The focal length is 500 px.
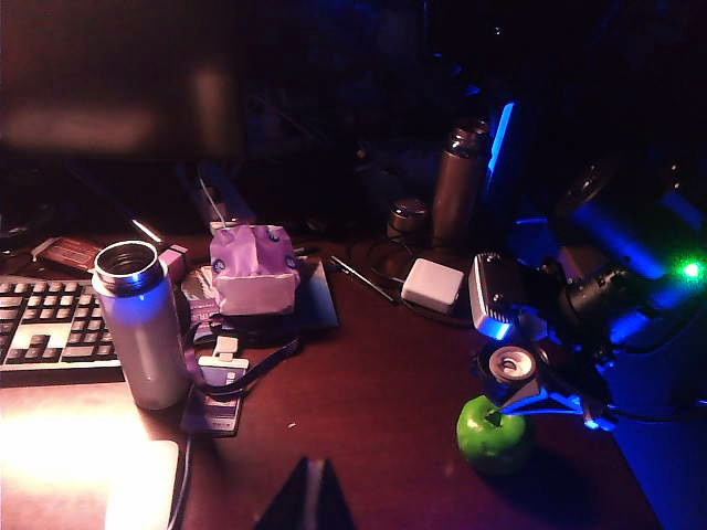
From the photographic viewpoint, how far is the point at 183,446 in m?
0.546

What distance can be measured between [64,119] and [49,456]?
0.466m

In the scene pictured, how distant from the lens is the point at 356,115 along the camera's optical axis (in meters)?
1.103

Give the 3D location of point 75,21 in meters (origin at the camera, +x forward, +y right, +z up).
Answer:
(0.641, -0.367, 0.313)

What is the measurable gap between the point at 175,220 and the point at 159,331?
397 millimetres

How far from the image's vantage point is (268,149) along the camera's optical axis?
1.048 metres

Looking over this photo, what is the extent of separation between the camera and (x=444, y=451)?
1.862 ft

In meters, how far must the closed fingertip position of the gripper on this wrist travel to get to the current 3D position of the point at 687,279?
0.340

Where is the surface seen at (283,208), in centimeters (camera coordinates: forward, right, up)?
(89.0, -14.2, 10.4)

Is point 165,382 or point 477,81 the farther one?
point 477,81

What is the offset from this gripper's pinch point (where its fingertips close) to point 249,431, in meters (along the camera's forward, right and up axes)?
(0.473, -0.119, -0.149)

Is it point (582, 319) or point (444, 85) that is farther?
point (444, 85)

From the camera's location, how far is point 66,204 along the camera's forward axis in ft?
2.722

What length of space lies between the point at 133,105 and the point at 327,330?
42.1 cm

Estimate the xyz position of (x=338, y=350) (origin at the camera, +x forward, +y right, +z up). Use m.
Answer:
(0.672, -0.033, -0.113)

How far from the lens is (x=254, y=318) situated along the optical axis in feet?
2.230

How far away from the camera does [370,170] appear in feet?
2.958

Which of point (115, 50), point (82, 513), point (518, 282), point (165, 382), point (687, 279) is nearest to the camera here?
point (687, 279)

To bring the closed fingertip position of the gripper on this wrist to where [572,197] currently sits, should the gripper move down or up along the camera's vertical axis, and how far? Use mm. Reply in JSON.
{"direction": "up", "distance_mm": 89}

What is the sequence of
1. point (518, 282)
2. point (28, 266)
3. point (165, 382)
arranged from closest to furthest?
point (518, 282) → point (165, 382) → point (28, 266)

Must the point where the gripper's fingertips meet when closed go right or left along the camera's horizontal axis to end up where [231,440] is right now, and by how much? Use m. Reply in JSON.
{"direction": "left", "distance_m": 0.137}

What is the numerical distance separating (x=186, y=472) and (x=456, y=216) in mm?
536

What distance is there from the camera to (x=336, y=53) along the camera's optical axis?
3.796 feet

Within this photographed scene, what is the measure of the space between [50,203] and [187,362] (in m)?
0.410

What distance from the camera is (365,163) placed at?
2.986 feet

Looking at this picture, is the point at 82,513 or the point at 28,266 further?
the point at 28,266

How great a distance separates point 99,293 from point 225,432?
20.8 centimetres
